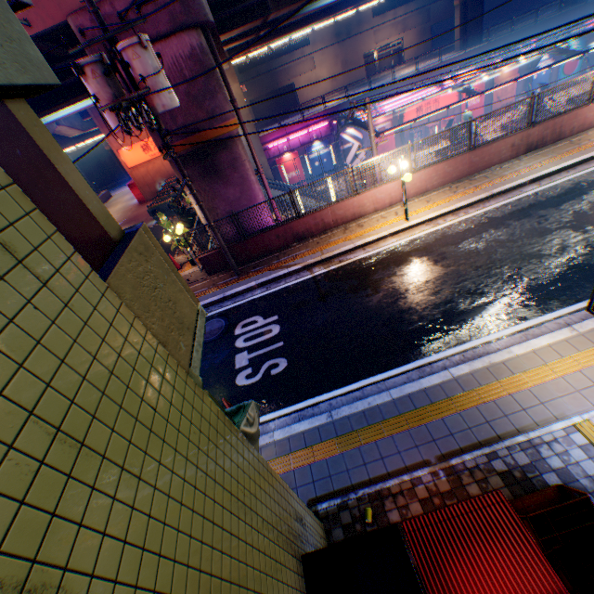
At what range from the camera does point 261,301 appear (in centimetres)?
1111

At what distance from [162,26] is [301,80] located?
4415 centimetres

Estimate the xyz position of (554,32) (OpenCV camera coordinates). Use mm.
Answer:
(23211, -23880, 26766)

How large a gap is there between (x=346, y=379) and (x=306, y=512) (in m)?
3.41

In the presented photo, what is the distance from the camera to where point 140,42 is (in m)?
7.39

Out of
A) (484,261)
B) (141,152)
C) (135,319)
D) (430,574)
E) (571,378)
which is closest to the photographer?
(135,319)

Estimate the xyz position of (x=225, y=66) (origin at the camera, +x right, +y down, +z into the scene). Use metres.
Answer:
(-4.02, -12.89, 16.59)

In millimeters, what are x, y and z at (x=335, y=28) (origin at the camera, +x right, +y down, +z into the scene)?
(5577, -38902, 43000)

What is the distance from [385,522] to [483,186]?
40.4 ft

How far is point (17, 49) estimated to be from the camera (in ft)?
6.06

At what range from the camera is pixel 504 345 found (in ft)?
22.2

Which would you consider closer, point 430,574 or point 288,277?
point 430,574

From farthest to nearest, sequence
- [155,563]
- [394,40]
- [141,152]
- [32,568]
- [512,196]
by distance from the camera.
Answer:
1. [394,40]
2. [141,152]
3. [512,196]
4. [155,563]
5. [32,568]

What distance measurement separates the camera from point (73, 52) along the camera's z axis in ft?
25.7

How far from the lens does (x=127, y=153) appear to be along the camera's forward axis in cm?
2602

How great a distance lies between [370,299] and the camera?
932 centimetres

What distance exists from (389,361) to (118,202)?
121 feet

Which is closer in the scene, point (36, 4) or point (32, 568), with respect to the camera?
point (32, 568)

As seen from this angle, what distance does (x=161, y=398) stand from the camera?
6.64 feet

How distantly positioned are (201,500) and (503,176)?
1470cm

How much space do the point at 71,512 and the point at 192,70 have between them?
13047 millimetres

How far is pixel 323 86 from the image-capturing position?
46844mm

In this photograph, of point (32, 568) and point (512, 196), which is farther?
point (512, 196)
